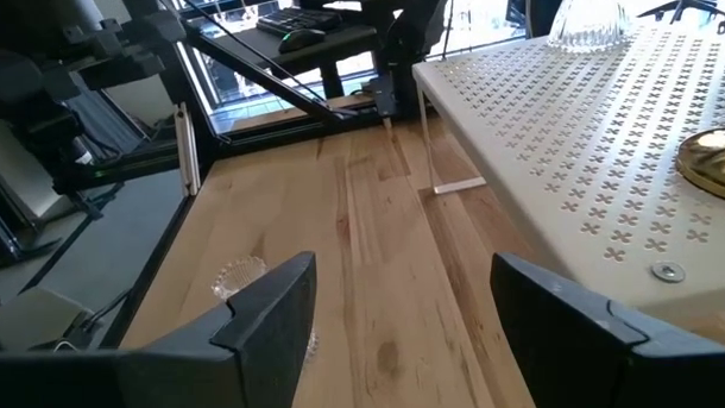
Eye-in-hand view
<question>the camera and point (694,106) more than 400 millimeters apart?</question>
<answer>no</answer>
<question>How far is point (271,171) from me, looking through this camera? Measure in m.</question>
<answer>about 0.60 meters</answer>
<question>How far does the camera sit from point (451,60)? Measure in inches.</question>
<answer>about 15 inches</answer>
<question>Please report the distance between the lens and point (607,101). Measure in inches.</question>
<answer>about 10 inches</answer>
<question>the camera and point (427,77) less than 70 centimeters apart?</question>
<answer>yes</answer>
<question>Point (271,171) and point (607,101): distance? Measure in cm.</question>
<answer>about 47 centimeters</answer>
